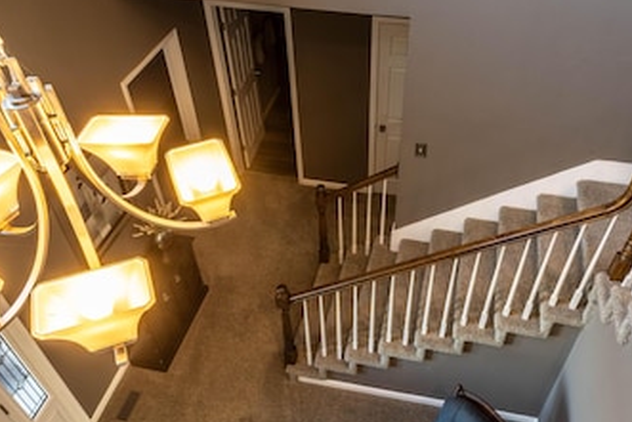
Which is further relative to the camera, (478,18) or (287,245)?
(287,245)

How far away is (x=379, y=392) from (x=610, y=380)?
1811 millimetres

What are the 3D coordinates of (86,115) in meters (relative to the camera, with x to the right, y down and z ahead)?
(-1.48, -0.62, 3.70)

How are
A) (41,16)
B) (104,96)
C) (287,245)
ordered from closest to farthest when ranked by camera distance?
(41,16), (104,96), (287,245)

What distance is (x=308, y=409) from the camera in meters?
3.96

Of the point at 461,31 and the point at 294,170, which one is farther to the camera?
the point at 294,170

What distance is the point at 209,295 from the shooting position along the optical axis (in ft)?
15.9

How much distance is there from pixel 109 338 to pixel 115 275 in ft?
0.61

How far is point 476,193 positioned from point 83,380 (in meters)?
3.07

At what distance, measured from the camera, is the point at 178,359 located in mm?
4343

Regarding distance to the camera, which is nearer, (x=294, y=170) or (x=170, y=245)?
(x=170, y=245)

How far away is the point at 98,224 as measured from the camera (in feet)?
12.9

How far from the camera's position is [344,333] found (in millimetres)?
3972

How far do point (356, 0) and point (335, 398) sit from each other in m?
2.78

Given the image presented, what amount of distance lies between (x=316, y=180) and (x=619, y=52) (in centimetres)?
333

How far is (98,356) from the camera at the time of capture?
3936 mm

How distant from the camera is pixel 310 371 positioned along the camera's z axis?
402 cm

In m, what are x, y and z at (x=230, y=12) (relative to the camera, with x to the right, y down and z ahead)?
(-0.79, -1.88, 5.33)

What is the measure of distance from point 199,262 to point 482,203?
8.60ft

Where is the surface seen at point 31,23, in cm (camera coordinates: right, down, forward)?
(-155, -102, 316)

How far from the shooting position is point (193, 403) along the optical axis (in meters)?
4.05

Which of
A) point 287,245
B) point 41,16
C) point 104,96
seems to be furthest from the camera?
point 287,245

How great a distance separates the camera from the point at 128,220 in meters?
4.10
